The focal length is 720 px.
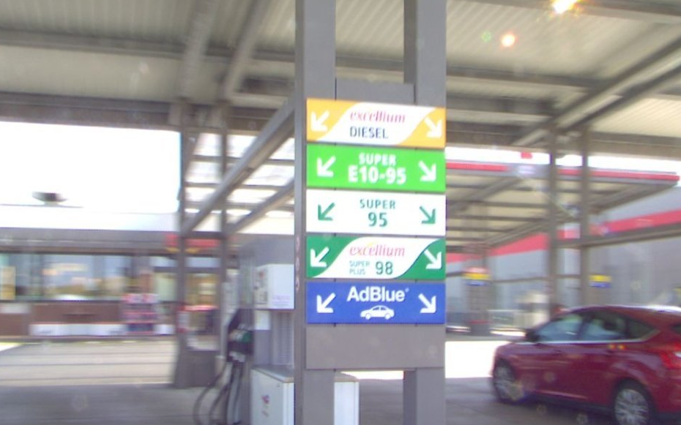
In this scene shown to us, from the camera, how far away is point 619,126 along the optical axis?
1582 centimetres

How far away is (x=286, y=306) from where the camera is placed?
593cm

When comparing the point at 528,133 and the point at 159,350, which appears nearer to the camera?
the point at 528,133

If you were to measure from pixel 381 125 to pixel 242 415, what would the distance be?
3.63 meters

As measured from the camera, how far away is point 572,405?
9.26 m

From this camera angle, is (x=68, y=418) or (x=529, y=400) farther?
(x=529, y=400)

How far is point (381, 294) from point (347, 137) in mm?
897

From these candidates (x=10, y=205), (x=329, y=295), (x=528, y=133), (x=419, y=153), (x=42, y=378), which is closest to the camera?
(x=329, y=295)

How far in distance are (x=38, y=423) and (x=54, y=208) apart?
18092mm

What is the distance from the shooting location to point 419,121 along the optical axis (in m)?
4.42

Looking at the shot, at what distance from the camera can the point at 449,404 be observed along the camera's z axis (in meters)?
4.38

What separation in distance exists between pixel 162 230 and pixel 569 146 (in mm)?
15915

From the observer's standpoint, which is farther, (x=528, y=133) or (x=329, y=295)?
(x=528, y=133)

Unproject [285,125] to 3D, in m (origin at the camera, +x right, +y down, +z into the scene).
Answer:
(-0.37, -0.55, 4.83)

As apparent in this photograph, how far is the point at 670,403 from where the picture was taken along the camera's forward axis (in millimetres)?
7787

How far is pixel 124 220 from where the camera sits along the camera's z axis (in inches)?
1003

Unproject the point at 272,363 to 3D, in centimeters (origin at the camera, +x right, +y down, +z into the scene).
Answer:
(-62, 130, 632)

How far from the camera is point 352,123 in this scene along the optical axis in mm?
4288

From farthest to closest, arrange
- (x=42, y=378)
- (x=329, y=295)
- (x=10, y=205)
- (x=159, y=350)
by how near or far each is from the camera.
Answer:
(x=10, y=205)
(x=159, y=350)
(x=42, y=378)
(x=329, y=295)

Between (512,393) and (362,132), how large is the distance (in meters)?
7.24

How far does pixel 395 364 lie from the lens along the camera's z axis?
4.18m

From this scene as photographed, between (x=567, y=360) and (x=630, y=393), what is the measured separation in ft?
3.71

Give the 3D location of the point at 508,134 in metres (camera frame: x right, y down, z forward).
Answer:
(3.38, -1.49, 15.42)
